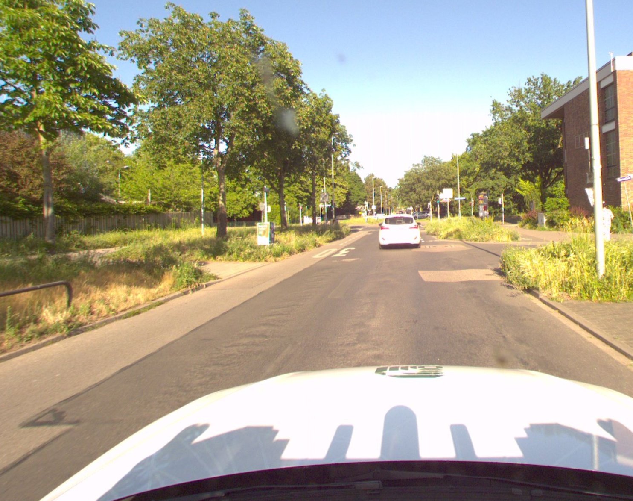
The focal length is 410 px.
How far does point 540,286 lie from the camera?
670cm

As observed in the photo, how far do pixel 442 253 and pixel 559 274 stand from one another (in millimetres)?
8043

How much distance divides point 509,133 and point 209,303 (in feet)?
129

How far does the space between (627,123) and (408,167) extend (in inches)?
2116

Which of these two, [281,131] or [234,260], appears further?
[281,131]

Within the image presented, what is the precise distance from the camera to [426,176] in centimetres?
6953

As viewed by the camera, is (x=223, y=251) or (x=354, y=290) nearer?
(x=354, y=290)

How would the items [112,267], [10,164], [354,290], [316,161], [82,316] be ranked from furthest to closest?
[316,161]
[10,164]
[112,267]
[354,290]
[82,316]

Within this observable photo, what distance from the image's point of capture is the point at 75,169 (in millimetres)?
26044

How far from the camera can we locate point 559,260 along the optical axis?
6661 mm

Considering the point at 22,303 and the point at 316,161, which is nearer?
the point at 22,303

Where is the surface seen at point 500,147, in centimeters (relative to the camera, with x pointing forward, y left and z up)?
(3858, -1869, 1020)

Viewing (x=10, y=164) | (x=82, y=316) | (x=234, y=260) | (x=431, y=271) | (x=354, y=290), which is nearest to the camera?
(x=82, y=316)

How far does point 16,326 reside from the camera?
638 cm

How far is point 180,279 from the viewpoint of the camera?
9.96 m

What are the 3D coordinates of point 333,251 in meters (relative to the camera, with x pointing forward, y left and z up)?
(18.30, -0.88, -0.02)

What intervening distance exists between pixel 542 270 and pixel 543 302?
102 cm

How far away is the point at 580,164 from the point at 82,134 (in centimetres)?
2936

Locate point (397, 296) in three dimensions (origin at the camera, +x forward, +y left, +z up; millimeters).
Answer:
(7290, -1471, -810)

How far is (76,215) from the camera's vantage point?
2394cm

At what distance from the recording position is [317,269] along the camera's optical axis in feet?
38.9

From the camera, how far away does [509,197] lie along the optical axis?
6646 centimetres

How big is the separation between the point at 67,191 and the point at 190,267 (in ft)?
64.1
